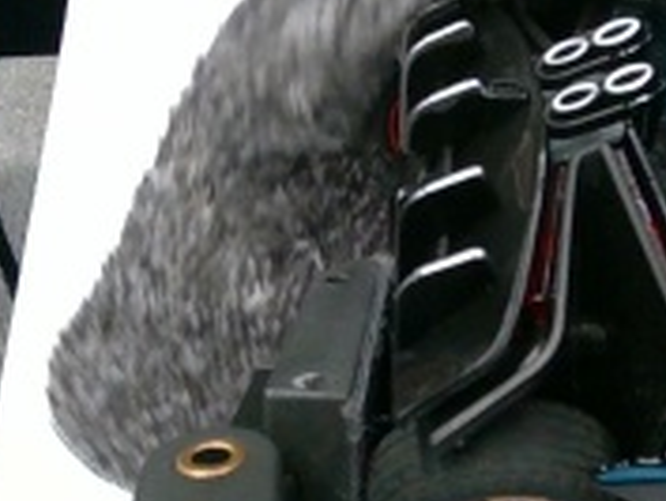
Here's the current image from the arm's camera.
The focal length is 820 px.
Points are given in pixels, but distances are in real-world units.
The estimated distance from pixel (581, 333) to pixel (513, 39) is 3 cm.
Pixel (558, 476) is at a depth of 7 cm.
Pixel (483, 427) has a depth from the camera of 7 cm.
